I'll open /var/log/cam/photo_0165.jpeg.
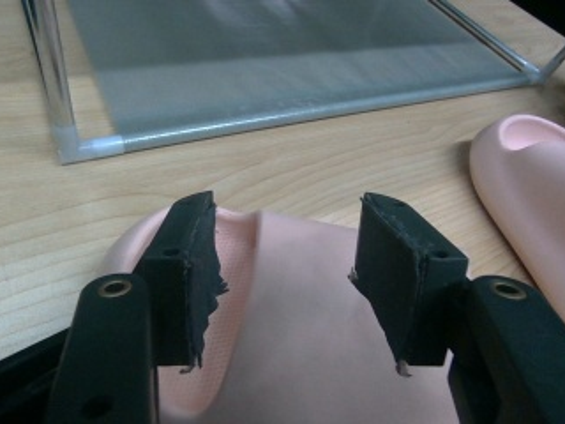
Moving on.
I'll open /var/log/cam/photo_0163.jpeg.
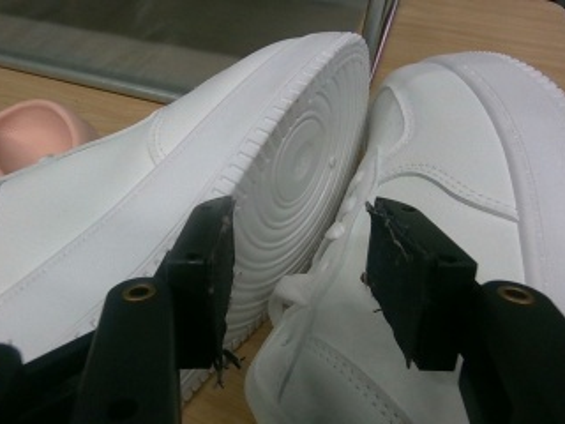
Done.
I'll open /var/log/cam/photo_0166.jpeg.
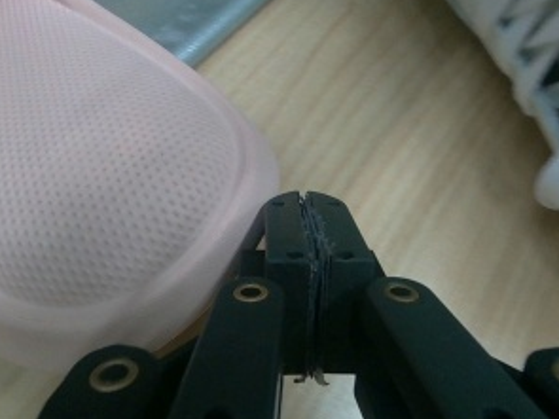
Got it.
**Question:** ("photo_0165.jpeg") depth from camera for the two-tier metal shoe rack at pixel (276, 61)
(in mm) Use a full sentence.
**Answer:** The range from the camera to the two-tier metal shoe rack at pixel (276, 61) is 330 mm.

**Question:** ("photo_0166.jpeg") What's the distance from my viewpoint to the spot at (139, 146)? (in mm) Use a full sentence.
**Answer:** From the lens, the spot at (139, 146) is about 97 mm away.

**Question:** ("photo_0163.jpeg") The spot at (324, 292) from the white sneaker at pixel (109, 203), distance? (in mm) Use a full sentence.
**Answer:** Between the spot at (324, 292) and the white sneaker at pixel (109, 203), the distance is 78 mm.

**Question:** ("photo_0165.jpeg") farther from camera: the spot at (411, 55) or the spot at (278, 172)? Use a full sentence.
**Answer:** Between the spot at (278, 172) and the spot at (411, 55), the one that lies farther from the camera is the spot at (411, 55).

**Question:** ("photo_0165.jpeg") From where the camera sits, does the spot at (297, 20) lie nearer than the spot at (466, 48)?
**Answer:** yep

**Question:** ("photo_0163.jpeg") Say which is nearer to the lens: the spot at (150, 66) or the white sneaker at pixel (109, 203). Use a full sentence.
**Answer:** Comparing the spot at (150, 66) with the white sneaker at pixel (109, 203), the nearer to the camera is the white sneaker at pixel (109, 203).

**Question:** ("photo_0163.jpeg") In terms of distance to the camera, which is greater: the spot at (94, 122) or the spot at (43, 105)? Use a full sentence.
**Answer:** Of the two, the spot at (94, 122) and the spot at (43, 105), the farther is the spot at (94, 122).

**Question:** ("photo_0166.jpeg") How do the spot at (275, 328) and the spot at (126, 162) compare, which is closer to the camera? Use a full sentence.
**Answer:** Of the spot at (275, 328) and the spot at (126, 162), the lower depth value goes to the spot at (275, 328).

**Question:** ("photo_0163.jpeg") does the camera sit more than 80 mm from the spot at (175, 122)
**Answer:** yep

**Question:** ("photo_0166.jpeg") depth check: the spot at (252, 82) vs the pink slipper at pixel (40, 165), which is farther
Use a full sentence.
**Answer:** Depth comparison of the spot at (252, 82) and the pink slipper at pixel (40, 165): the farther is the spot at (252, 82).

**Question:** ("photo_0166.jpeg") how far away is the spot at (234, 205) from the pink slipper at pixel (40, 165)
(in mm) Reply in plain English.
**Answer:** Straight-line distance, the pink slipper at pixel (40, 165) to the spot at (234, 205): 47 mm.

